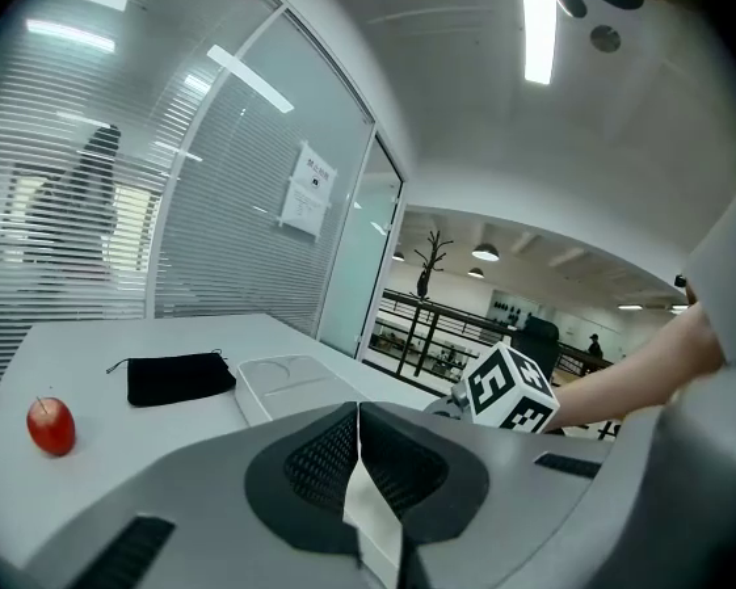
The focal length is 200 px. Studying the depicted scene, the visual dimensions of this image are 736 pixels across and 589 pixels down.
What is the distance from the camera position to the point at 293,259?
1069 mm

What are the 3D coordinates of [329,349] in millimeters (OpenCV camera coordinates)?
(-151, 220, 759)

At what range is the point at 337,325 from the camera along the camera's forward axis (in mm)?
1763

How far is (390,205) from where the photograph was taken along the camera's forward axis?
2.106m

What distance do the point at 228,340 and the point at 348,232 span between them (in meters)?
1.130

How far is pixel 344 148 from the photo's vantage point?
1.159 meters

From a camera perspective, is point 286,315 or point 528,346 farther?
point 528,346

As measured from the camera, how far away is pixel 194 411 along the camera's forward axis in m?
0.253

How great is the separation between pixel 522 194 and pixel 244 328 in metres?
2.735

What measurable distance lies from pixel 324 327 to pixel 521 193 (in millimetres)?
2483

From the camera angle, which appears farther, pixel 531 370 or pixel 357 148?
pixel 357 148

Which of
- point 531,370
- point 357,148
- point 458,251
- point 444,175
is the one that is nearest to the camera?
point 531,370

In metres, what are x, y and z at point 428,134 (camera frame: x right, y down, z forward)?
(0.843, -2.189, 2.277)

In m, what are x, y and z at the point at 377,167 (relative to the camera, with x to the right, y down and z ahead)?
(0.095, -1.169, 1.662)

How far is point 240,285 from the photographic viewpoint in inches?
32.03

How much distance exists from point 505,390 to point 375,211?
6.327 ft

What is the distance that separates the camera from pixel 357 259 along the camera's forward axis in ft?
5.836

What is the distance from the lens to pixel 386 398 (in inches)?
20.30

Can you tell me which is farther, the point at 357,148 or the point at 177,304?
the point at 357,148

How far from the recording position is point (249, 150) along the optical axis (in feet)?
2.170

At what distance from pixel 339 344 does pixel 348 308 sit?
1.202ft

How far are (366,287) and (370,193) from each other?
0.940m

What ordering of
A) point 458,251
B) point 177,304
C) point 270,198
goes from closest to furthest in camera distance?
point 177,304
point 270,198
point 458,251
